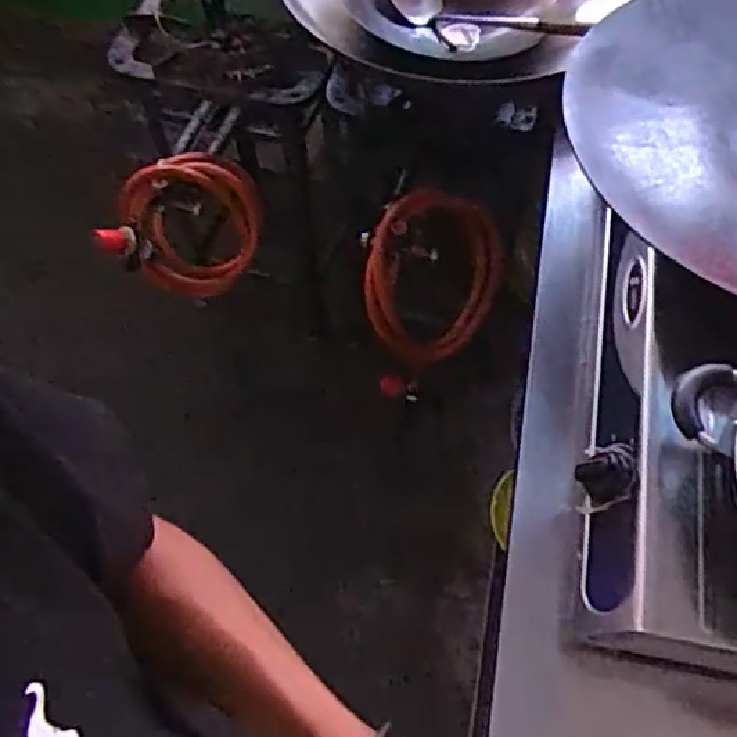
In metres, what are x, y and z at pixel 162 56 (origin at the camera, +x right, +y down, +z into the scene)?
(-0.365, -0.554, 1.365)

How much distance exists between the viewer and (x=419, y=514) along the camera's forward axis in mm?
1547

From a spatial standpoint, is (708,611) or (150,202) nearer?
(708,611)

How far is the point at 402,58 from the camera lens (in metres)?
1.18

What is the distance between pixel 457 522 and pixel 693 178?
0.89m

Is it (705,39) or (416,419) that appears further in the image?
(416,419)

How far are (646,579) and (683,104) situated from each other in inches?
21.71

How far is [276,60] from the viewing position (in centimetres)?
132.8

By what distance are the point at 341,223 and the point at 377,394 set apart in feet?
2.17

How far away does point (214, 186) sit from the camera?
1.30 meters

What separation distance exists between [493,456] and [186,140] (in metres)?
0.82

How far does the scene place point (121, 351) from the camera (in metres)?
1.70

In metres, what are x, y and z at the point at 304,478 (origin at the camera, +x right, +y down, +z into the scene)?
(-0.134, 0.229, 1.598)

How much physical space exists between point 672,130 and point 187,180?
2.508 feet

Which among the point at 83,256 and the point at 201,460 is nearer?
the point at 201,460

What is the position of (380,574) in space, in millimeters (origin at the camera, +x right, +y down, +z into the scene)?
(24, 414, 1549)

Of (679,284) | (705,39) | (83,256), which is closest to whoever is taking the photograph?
(705,39)

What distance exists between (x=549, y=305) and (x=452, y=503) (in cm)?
66.2

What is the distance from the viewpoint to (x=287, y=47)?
132.2 centimetres

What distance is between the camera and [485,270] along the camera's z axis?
51.78 inches

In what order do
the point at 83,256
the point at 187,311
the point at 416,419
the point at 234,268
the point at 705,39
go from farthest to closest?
the point at 83,256
the point at 187,311
the point at 416,419
the point at 234,268
the point at 705,39

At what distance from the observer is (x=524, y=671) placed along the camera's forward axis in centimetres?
84.8

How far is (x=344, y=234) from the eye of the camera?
6.872 feet
